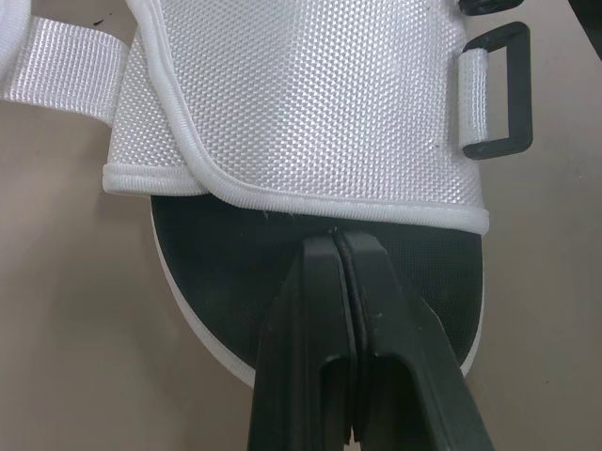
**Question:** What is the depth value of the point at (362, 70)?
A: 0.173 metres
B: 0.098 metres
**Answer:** B

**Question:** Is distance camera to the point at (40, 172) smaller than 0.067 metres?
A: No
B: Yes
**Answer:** A

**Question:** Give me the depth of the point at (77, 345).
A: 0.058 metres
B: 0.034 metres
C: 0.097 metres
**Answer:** C

